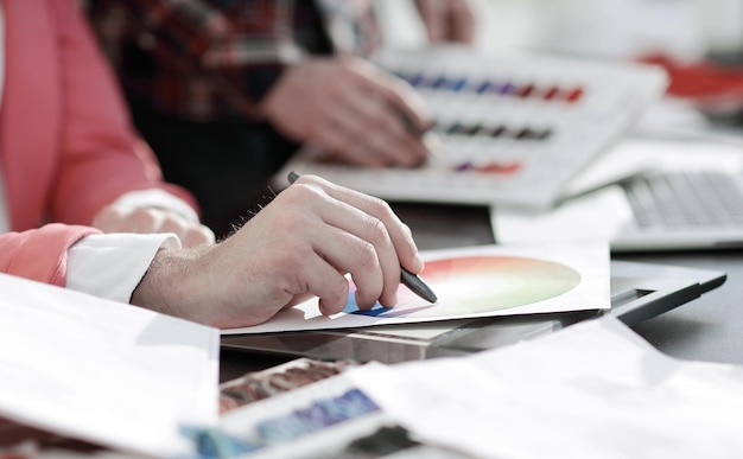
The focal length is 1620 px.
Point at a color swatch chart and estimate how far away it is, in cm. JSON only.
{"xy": [505, 126], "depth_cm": 147.1}
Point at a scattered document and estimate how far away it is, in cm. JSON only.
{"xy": [475, 287], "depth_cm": 103.8}
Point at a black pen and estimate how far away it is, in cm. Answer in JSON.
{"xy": [404, 272], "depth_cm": 99.8}
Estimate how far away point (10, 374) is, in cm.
82.0
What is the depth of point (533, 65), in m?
1.568
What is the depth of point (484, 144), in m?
1.455
